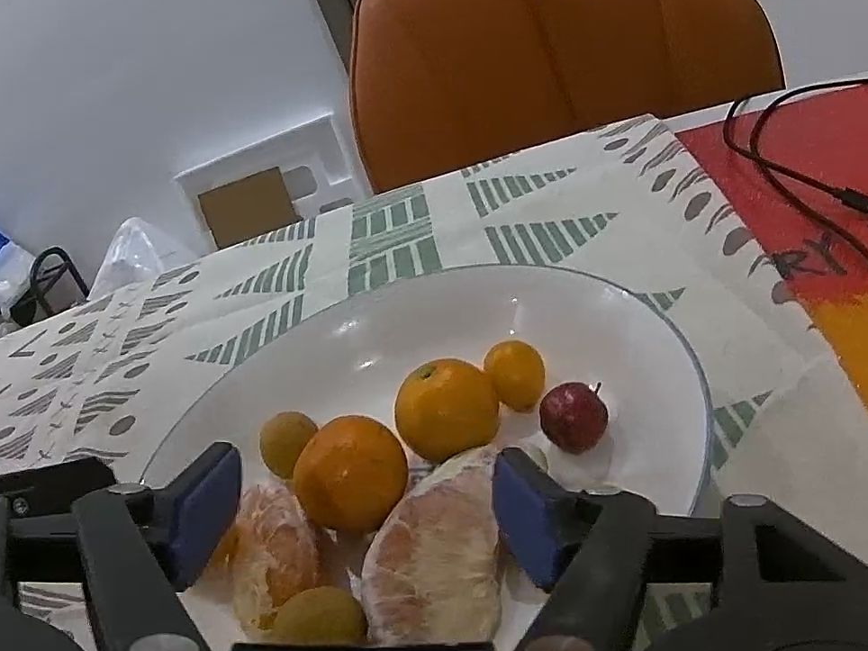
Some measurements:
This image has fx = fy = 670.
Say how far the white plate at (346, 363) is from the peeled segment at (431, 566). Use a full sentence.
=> The white plate at (346, 363) and the peeled segment at (431, 566) sit about 11.9cm from each other.
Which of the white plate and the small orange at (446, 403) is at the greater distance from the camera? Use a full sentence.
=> Out of the white plate and the small orange at (446, 403), the one further from the camera is the white plate.
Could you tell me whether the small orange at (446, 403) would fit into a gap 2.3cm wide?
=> No.
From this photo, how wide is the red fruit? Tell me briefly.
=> The red fruit is roughly 2.3cm across.
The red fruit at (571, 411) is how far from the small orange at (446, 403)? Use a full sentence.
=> The distance separating the small orange at (446, 403) and the red fruit at (571, 411) is roughly 4.3cm.
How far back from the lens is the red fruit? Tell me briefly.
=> The camera is separated from the red fruit by 21.1cm.
